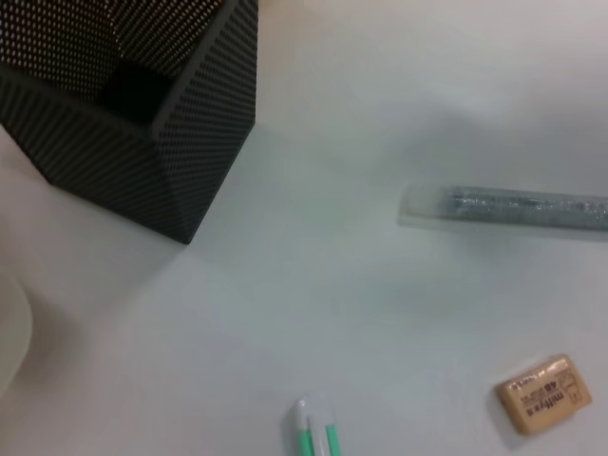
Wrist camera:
Estimate depth: the spot at pixel <149, 39>. Answer: Approximately 0.255 m.
What's the distance to the tan eraser @ <544, 394> from the camera position? Answer: Depth: 0.238 m.
how far between the spot at pixel <149, 39> and the spot at pixel <77, 395> Answer: Around 0.153 m, point to point.
the camera and the grey art knife @ <513, 207> more than 0.1 m apart? Answer: yes
Quick check: how far is the spot at pixel <304, 365> from the tan eraser @ <544, 394>? Answer: Close to 0.098 m.
Estimate the real-world distance between the spot at pixel <250, 253> and the grey art knife @ <513, 207>. Answer: ~0.121 m
the spot at pixel <38, 85> further than 0.08 m from cam Answer: yes
Measure how far the spot at pixel <38, 85> and the spot at pixel <74, 365> are from each other. Answer: Somewhere around 0.123 m.
